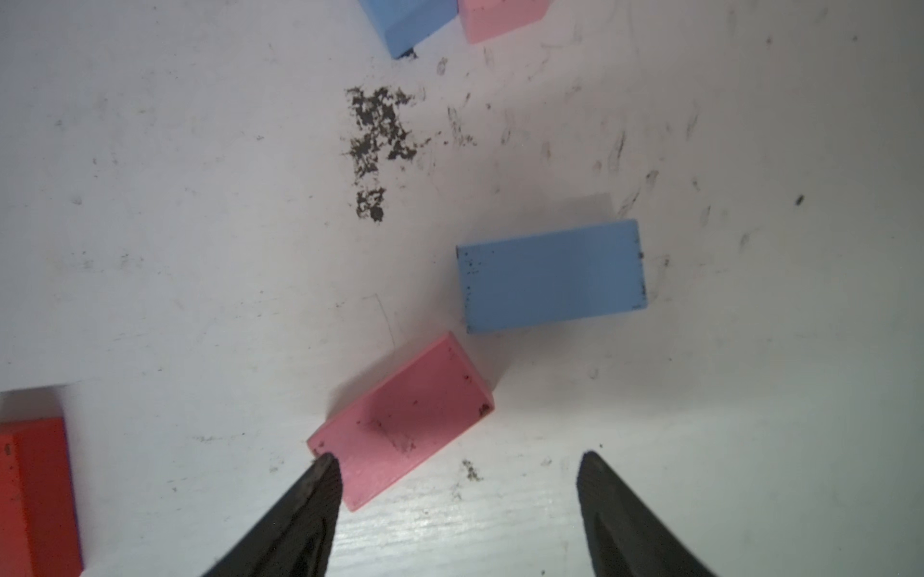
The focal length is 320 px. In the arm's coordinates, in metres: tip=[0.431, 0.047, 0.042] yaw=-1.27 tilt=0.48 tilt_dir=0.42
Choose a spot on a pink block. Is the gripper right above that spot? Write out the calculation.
Pink block: pixel (421, 407)
Going straight down, the gripper lands at: (466, 427)
Error right in the image ≈ -0.014 m
Error up in the image ≈ 0.012 m
Image right, in the arm's axes = (cos(yaw), sin(yaw)) = (cos(-1.27), sin(-1.27)) = (0.296, -0.955)
Image up, in the arm's axes = (-sin(yaw), cos(yaw)) = (0.955, 0.296)
Move = error right × image right + error up × image up = -0.014 × (0.296, -0.955) + 0.012 × (0.955, 0.296) = (0.007, 0.017) m
Goal = tip + move = (0.431, 0.047) + (0.007, 0.017) = (0.438, 0.064) m
Length of the move = √(0.007² + 0.017²) = 0.018 m
Lined up (within 0.02 m)? 0.018 < 0.02, so yes
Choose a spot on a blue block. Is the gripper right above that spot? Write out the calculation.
Blue block: pixel (563, 275)
Going straight down, the gripper lands at: (466, 427)
Error right in the image ≈ 0.032 m
Error up in the image ≈ 0.054 m
Image right, in the arm's axes = (cos(yaw), sin(yaw)) = (cos(-1.27), sin(-1.27)) = (0.296, -0.955)
Image up, in the arm's axes = (-sin(yaw), cos(yaw)) = (0.955, 0.296)
Move = error right × image right + error up × image up = 0.032 × (0.296, -0.955) + 0.054 × (0.955, 0.296) = (0.061, -0.015) m
Goal = tip + move = (0.431, 0.047) + (0.061, -0.015) = (0.492, 0.032) m
Length of the move = √(0.061² + (-0.015)²) = 0.063 m
Lined up (within 0.02 m)? 0.063 ≥ 0.02, so no
